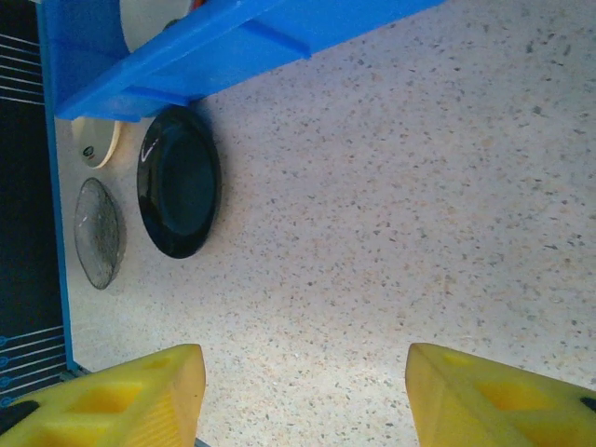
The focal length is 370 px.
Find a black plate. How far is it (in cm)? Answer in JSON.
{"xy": [179, 171], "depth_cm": 37.8}
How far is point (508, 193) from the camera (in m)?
0.190
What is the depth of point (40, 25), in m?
0.678
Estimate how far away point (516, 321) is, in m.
0.192
